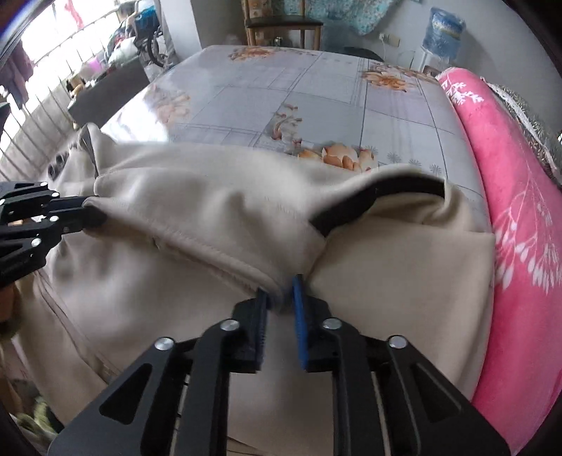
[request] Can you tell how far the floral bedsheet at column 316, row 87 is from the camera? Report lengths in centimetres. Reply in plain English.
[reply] The estimated depth of the floral bedsheet at column 316, row 87 from the camera is 25.3 cm.
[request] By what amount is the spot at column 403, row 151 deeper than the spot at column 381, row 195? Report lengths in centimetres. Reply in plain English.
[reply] From the viewpoint, the spot at column 403, row 151 is farther than the spot at column 381, row 195 by approximately 6.3 cm.
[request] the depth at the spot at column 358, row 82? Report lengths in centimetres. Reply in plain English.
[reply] The spot at column 358, row 82 lies at roughly 26.2 cm from the camera.
